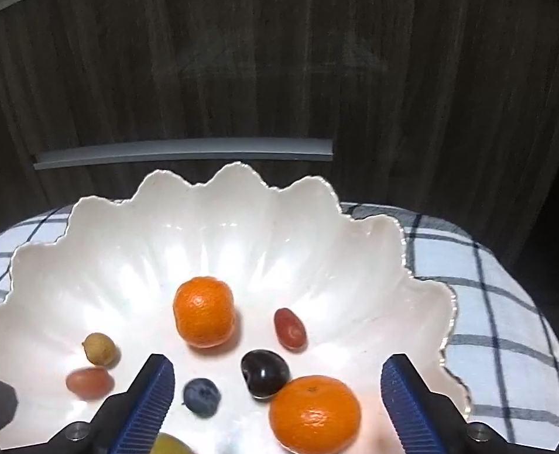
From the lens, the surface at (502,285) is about 26 centimetres away.
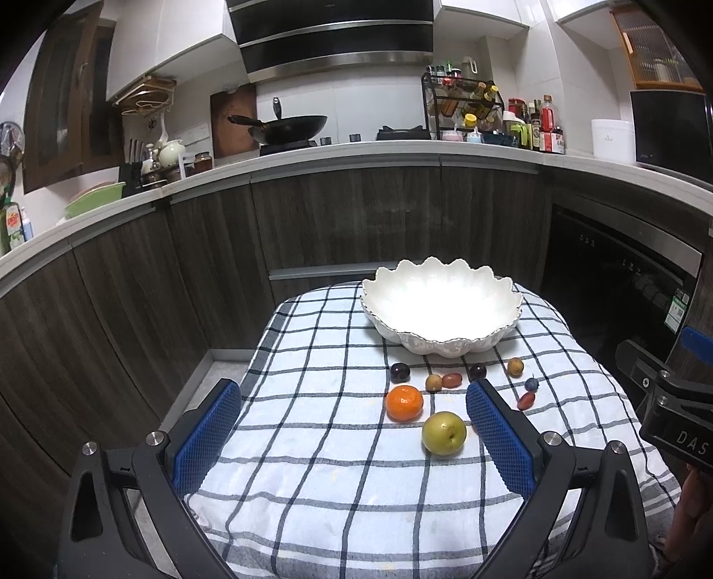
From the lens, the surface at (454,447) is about 24 centimetres away.
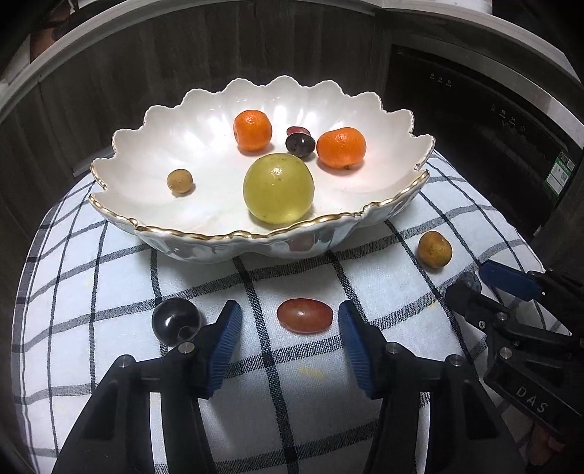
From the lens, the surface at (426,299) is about 13 centimetres away.
